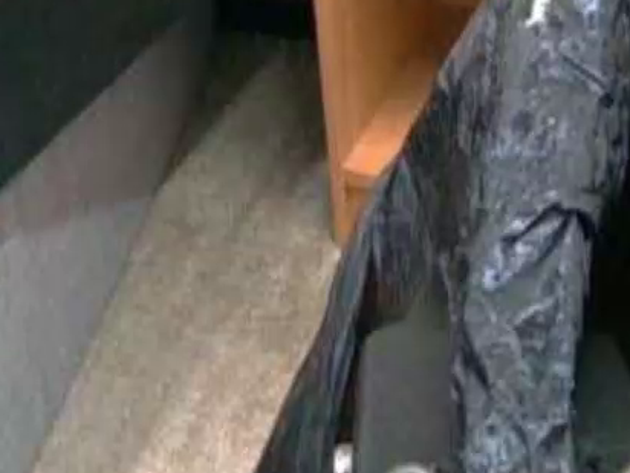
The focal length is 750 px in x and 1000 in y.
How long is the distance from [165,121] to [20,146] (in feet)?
1.162

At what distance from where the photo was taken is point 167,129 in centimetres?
84.8

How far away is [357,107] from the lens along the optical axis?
706 millimetres

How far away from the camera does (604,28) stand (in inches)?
4.11

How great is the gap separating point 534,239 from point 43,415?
1.857 feet

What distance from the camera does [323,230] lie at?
75.2 cm

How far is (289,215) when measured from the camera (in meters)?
0.778

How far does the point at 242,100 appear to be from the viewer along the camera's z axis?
0.948 meters

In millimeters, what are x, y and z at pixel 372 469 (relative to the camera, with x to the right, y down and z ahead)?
(8, 23, 96)

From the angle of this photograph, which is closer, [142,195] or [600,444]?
[600,444]

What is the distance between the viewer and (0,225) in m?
0.525

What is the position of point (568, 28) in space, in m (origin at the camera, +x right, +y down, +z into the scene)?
(0.036, -0.022, 0.105)

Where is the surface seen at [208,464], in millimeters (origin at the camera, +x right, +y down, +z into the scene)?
(-79, 131, 572)

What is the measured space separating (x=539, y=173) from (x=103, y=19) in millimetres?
494

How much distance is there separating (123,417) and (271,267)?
17.9 centimetres

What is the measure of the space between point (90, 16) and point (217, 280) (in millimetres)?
241

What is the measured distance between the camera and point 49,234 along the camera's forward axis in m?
0.592

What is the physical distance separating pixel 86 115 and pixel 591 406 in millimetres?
589

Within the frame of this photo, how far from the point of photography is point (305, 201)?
0.792 m
